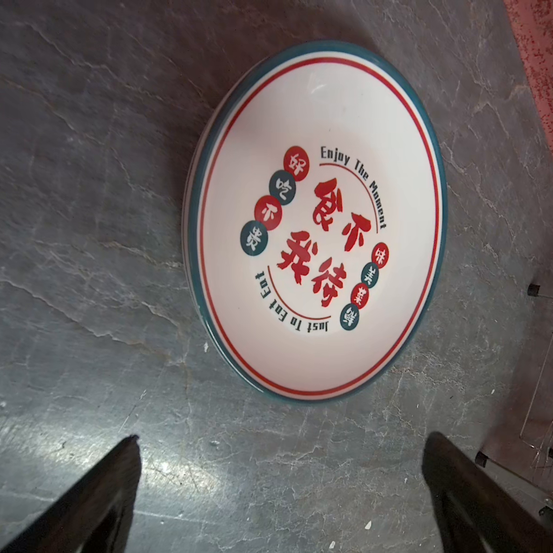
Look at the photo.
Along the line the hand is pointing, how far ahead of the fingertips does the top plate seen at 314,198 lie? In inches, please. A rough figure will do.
About 5 in, forward only.
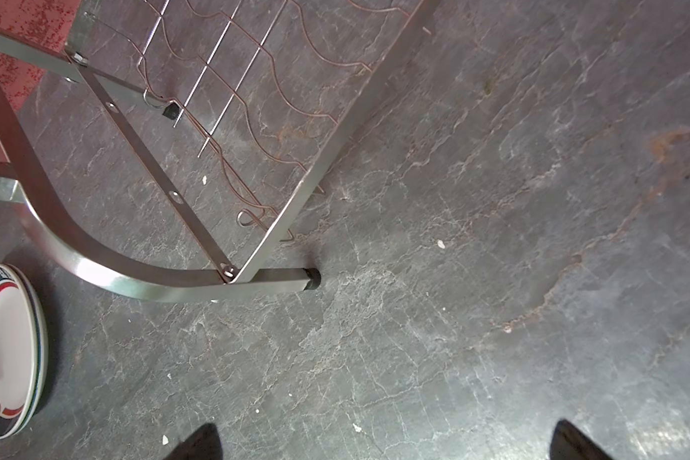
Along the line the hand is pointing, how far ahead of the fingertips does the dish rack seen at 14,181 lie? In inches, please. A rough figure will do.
About 3 in, forward only.
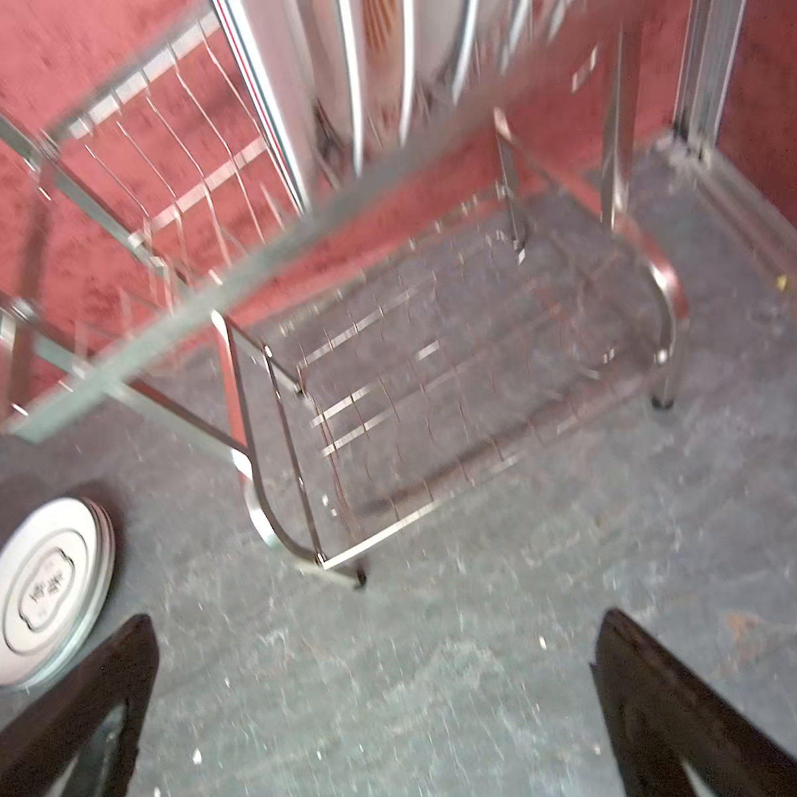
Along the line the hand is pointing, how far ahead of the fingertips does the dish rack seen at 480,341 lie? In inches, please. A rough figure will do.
About 16 in, forward only.
